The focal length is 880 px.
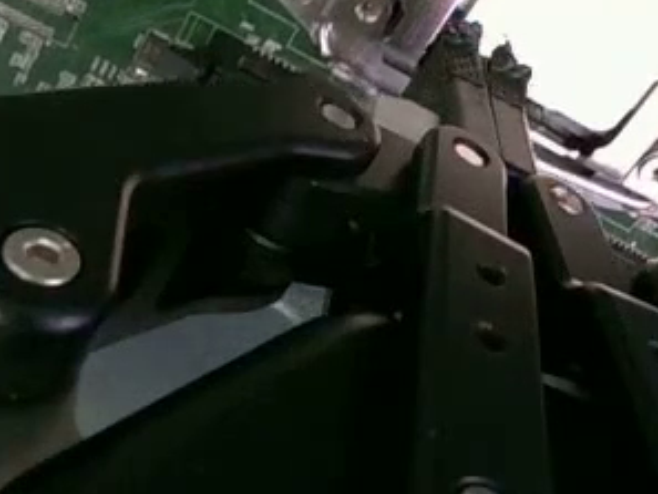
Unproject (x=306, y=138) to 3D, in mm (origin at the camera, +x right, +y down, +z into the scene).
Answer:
(-3, -13, 105)

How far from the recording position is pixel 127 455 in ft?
0.220

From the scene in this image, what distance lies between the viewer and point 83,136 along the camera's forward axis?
88mm

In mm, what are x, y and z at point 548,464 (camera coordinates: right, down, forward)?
(18, 17, 71)

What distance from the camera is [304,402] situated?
77 millimetres

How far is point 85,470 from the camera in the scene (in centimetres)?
6.5

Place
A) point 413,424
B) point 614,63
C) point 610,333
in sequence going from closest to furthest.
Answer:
point 413,424
point 610,333
point 614,63

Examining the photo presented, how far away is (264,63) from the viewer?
6.71 inches

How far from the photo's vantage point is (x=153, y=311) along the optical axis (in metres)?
0.100

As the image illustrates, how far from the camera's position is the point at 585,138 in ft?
0.573

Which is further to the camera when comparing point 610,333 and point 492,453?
point 610,333

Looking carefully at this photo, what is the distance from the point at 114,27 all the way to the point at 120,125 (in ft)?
0.286

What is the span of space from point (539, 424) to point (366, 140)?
4.8 centimetres

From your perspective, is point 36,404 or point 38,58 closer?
point 36,404

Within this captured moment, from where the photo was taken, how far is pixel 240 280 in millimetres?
108

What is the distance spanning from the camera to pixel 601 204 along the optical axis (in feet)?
0.608

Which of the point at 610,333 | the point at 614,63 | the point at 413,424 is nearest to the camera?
the point at 413,424

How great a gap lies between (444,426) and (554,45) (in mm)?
108

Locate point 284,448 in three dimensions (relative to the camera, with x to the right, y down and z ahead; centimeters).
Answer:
(-0.3, 1.6, 7.3)

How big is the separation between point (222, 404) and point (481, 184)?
5.1cm

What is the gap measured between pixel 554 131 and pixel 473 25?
0.030 m

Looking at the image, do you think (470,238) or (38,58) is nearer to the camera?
(470,238)
